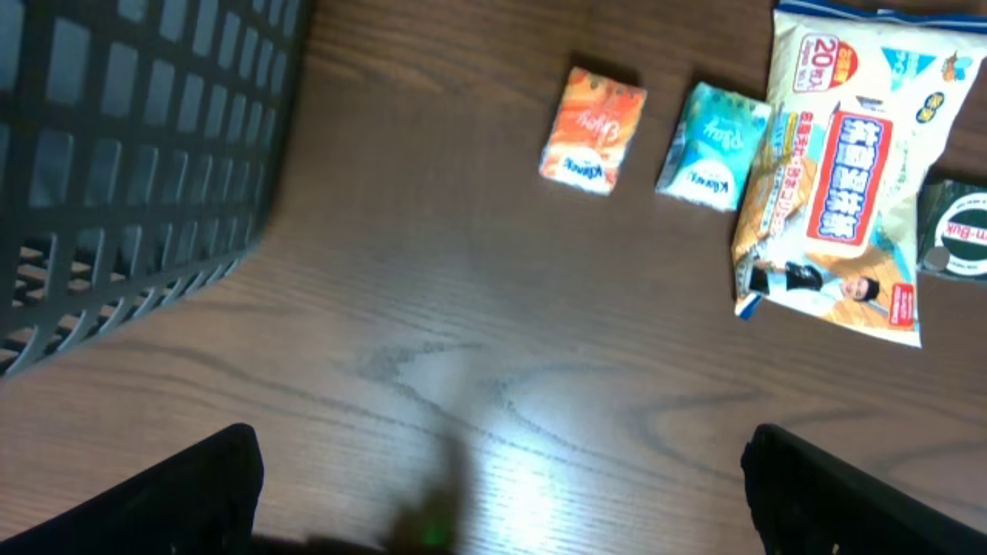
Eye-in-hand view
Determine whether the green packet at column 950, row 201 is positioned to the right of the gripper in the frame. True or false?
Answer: true
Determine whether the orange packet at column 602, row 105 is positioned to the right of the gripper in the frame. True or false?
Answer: true
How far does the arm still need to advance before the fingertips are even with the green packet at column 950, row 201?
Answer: about 25.3cm
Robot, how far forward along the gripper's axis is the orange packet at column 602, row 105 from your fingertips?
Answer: about 27.5cm
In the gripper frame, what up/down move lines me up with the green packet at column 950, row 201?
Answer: down: 2.8cm
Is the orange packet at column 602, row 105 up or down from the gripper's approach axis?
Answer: up
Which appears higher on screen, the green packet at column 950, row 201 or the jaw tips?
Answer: the green packet at column 950, row 201
